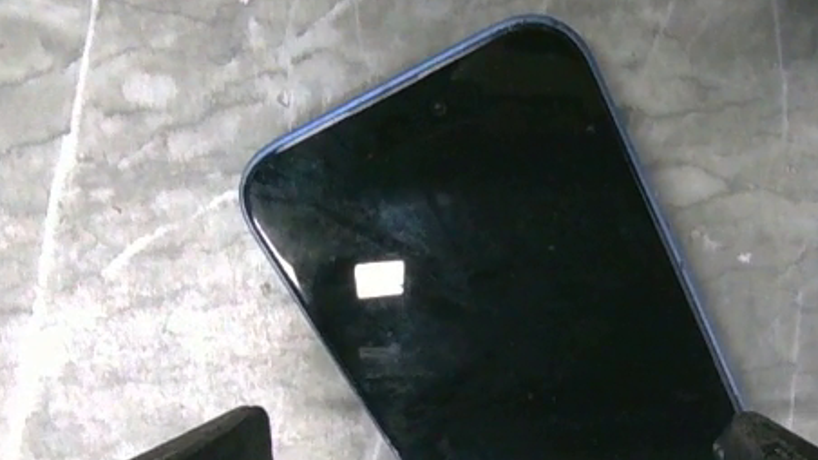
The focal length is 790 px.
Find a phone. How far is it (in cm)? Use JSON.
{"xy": [453, 212], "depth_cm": 15.3}
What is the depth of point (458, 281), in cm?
15.9
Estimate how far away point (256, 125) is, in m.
0.151
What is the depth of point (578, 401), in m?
0.170
